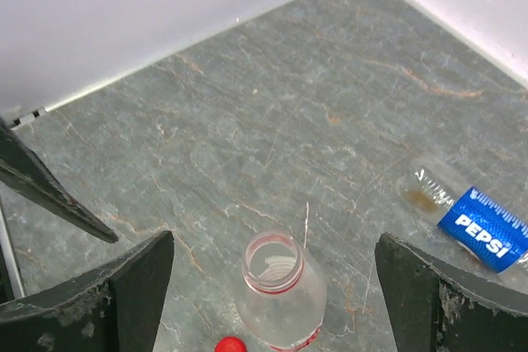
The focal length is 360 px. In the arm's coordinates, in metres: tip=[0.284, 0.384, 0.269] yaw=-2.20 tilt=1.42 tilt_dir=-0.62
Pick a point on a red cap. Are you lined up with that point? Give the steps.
Red cap: pixel (231, 348)
Spot straight below the gripper: (277, 268)
Gap right in the image ≈ -0.056 m
Gap up in the image ≈ -0.010 m
Image right, in the arm's axes = (cos(yaw), sin(yaw)) = (cos(-2.20), sin(-2.20)) = (-0.589, -0.808)
Image up, in the arm's axes = (-sin(yaw), cos(yaw)) = (0.808, -0.589)
Move = gap right × image right + gap up × image up = -0.056 × (-0.589, -0.808) + (-0.010) × (0.808, -0.589) = (0.025, 0.051) m
New position = tip + move = (0.284, 0.384) + (0.025, 0.051) = (0.309, 0.435) m
Distance to move = √(0.025² + 0.051²) = 0.057 m
Lined up (within 0.02 m)? 0.057 ≥ 0.02, so no
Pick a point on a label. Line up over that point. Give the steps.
Label: pixel (480, 223)
Spot straight below the gripper: (277, 268)
Gap right in the image ≈ 0.198 m
Gap up in the image ≈ 0.096 m
Image right, in the arm's axes = (cos(yaw), sin(yaw)) = (cos(-2.20), sin(-2.20)) = (-0.589, -0.808)
Image up, in the arm's axes = (-sin(yaw), cos(yaw)) = (0.808, -0.589)
Move = gap right × image right + gap up × image up = 0.198 × (-0.589, -0.808) + 0.096 × (0.808, -0.589) = (-0.039, -0.217) m
New position = tip + move = (0.284, 0.384) + (-0.039, -0.217) = (0.245, 0.167) m
Distance to move = √((-0.039)² + (-0.217)²) = 0.220 m
Already lined up (within 0.02 m)? 0.220 ≥ 0.02, so no
